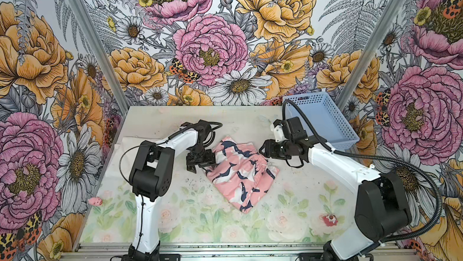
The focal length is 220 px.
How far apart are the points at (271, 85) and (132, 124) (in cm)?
75.9
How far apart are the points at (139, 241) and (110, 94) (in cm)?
77.2
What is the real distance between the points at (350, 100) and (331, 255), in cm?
80.9
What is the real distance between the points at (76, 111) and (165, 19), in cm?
50.6
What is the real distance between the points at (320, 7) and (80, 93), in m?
1.004
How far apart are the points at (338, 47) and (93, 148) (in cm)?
117.5
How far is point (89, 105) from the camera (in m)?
0.944
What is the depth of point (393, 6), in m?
0.846
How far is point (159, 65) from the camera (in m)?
1.074
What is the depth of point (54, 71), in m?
0.748
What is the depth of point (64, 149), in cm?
79.0
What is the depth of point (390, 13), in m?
0.865
